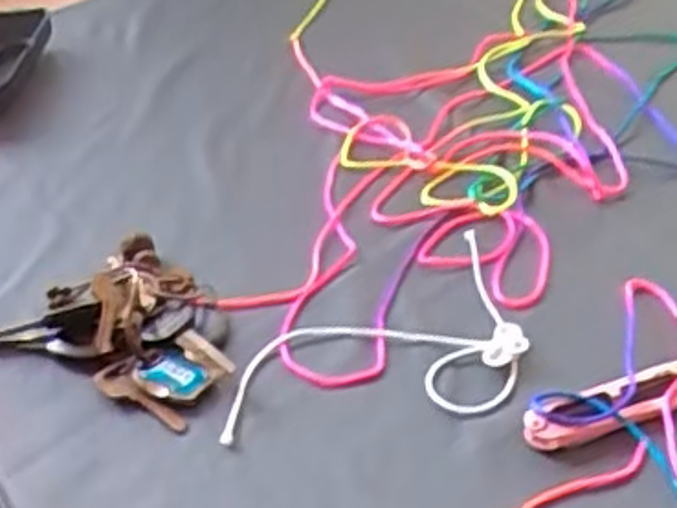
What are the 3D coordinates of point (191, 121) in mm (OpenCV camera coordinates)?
(-94, -85, 682)

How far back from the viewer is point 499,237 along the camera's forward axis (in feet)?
1.779

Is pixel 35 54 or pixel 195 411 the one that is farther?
pixel 35 54

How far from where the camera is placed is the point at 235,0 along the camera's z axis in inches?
32.98

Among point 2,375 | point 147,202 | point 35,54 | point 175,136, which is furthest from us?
point 35,54

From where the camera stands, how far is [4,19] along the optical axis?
2.687 ft

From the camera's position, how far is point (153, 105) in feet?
2.333

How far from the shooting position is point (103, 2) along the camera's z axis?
0.887m

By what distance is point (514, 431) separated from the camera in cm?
44.2

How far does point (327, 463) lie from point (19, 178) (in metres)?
0.299

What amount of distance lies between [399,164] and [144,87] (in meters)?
0.226

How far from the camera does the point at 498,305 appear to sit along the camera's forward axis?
50.8 cm

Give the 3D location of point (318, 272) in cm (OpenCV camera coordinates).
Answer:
(-1.0, 0.9, 53.8)

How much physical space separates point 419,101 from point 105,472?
1.047 feet

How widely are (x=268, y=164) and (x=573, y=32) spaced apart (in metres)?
0.229

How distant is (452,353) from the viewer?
1.567 ft

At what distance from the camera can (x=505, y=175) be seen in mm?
576

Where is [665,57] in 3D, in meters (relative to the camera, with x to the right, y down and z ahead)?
(0.205, -0.123, 0.672)

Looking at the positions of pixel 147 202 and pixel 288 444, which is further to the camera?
pixel 147 202

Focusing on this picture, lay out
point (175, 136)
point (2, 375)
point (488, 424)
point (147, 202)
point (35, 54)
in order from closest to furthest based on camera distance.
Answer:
point (488, 424), point (2, 375), point (147, 202), point (175, 136), point (35, 54)

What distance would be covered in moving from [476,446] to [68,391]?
19.1cm

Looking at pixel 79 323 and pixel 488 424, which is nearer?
pixel 488 424

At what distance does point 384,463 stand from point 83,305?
6.89 inches
